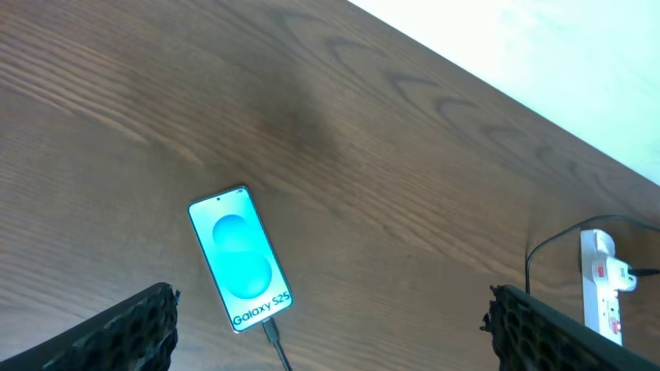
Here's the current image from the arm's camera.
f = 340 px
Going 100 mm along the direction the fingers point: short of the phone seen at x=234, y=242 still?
Yes.
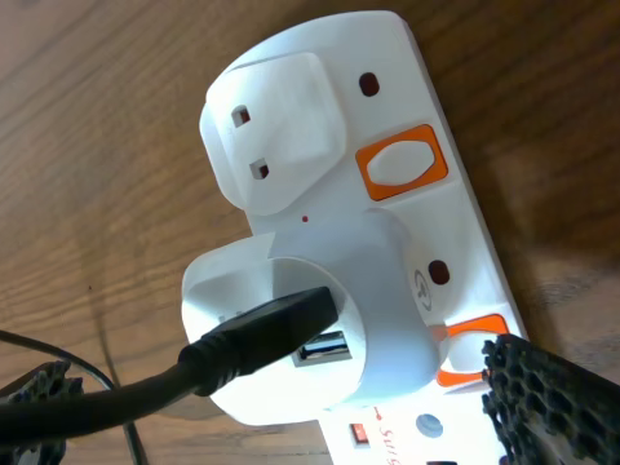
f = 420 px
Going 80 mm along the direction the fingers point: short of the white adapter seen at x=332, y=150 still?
No.
